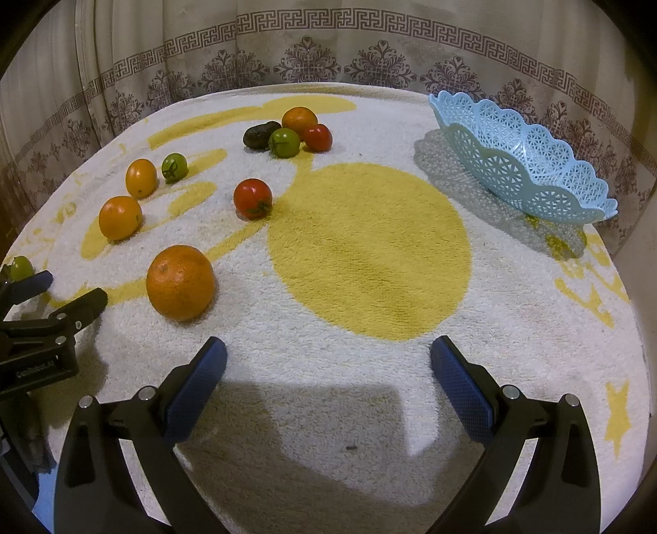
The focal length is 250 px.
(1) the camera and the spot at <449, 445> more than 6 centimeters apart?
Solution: Yes
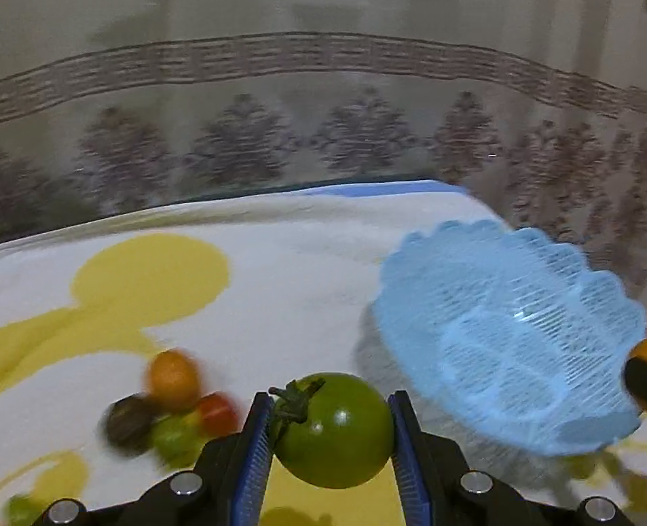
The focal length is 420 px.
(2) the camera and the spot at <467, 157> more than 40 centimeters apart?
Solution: Yes
